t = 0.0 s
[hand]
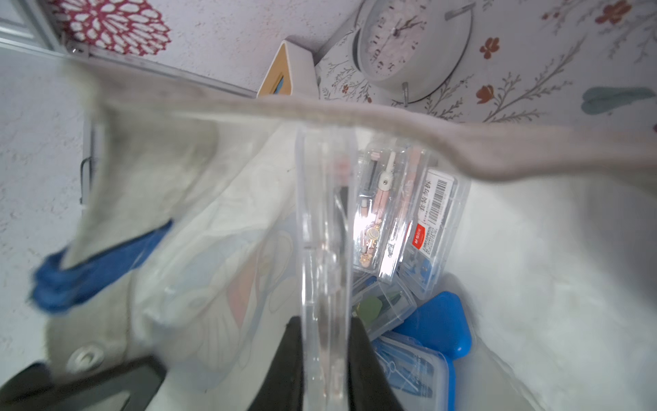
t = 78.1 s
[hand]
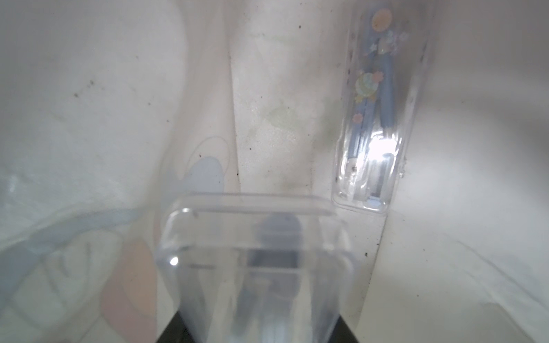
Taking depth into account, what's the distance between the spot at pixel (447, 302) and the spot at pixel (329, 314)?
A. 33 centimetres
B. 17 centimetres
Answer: B.
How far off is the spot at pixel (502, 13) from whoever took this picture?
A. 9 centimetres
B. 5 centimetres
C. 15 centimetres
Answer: C.
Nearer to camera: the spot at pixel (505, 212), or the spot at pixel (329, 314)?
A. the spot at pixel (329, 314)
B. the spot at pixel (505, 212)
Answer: A.
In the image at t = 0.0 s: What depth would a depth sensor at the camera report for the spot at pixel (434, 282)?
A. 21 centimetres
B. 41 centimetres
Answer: A.
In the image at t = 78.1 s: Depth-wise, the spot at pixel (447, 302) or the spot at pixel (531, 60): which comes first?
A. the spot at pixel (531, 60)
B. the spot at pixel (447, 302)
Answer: A.
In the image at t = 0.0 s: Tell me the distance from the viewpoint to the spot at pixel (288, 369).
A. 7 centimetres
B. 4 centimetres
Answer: A.
